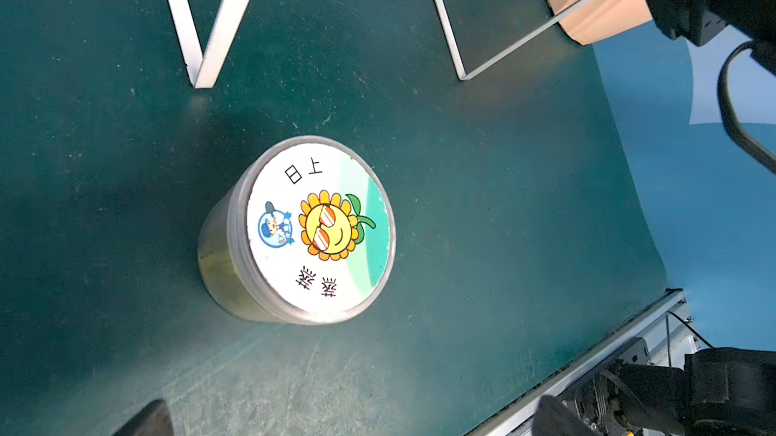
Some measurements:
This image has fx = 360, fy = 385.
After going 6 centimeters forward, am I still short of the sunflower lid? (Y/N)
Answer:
Y
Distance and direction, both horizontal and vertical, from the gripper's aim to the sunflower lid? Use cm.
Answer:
1.6 centimeters to the left / 0.3 centimeters up
